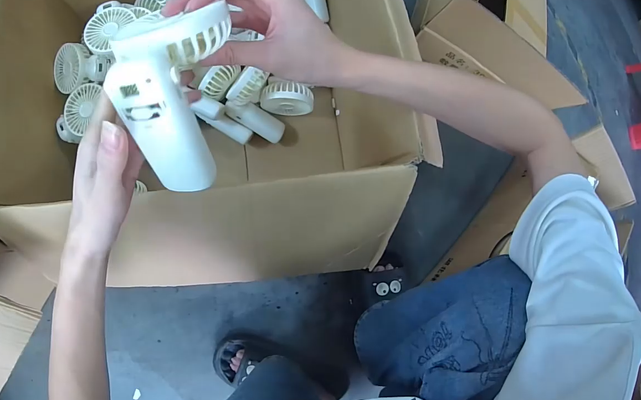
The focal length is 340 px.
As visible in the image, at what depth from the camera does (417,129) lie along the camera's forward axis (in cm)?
33.0

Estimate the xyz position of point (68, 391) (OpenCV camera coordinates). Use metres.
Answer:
(-0.216, 0.184, 0.211)

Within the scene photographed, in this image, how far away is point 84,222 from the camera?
0.191m

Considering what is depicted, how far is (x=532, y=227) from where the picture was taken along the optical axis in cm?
22.7

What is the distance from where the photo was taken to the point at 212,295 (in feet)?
1.896

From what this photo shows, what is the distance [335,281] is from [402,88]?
0.440 meters

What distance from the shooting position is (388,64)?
265mm

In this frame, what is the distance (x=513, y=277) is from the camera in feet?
0.776

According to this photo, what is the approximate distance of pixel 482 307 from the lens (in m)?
0.239

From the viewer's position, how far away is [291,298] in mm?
619

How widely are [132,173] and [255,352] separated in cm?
45.0

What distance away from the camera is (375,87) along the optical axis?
27.1 cm

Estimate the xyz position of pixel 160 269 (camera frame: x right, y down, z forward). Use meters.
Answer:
(-0.202, 0.092, 0.397)

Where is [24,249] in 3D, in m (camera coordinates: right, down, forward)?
(-0.384, 0.073, 0.321)
